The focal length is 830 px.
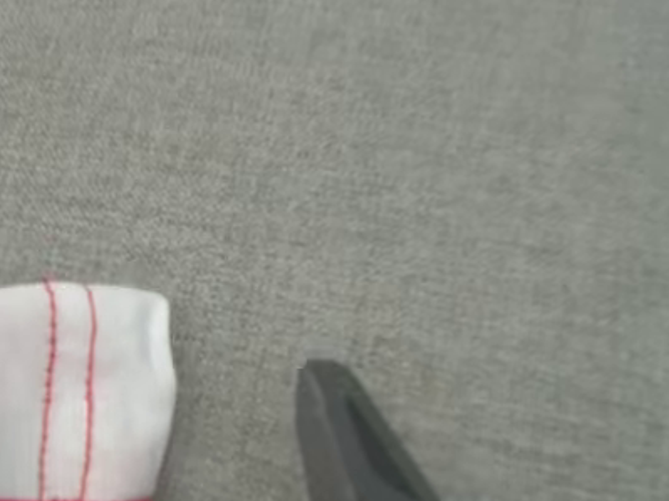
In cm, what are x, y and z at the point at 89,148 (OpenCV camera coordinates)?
(-3.9, -1.7, 12.9)

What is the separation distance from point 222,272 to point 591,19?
2.72 inches

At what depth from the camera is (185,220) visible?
4.89 inches

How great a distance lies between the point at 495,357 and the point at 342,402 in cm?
2.6

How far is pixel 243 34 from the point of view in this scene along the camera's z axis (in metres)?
0.14

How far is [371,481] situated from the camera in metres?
0.09

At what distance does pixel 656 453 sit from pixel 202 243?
6.5 cm

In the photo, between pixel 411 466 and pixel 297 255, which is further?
pixel 297 255

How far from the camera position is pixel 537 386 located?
0.381ft

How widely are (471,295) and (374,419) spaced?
29 mm

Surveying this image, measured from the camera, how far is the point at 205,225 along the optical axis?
4.87 inches

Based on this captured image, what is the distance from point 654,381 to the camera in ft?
0.39

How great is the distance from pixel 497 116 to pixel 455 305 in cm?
3.1

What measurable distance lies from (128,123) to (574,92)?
0.07 metres

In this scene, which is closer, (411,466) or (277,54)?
(411,466)

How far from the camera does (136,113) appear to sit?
132 millimetres

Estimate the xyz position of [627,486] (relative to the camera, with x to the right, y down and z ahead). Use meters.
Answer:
(0.035, 0.029, 0.112)

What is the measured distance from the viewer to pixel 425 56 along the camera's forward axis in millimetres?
138

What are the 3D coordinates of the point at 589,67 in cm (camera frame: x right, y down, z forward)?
(3.6, -2.7, 13.8)

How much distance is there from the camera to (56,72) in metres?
0.14
